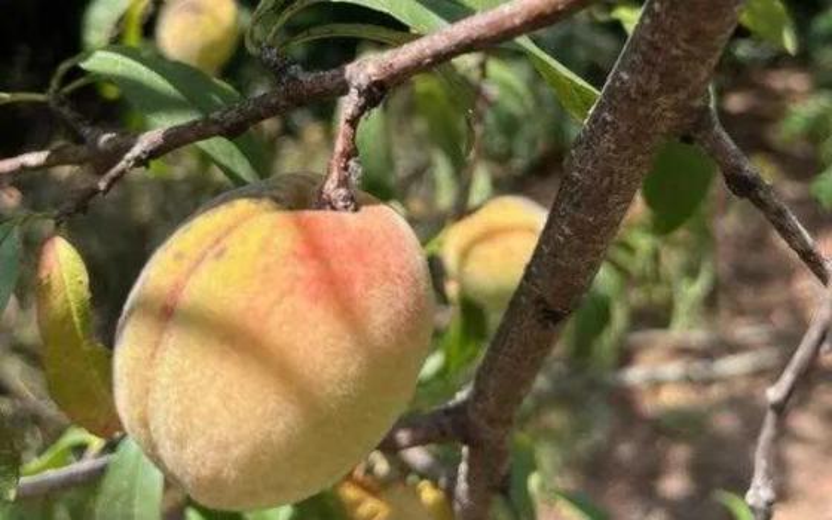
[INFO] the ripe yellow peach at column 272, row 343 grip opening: 2.6 inches
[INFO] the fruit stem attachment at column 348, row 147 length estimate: 1.0 inches
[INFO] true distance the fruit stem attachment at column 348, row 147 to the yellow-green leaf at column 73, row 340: 3.7 inches
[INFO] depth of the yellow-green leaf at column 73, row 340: 18.9 inches
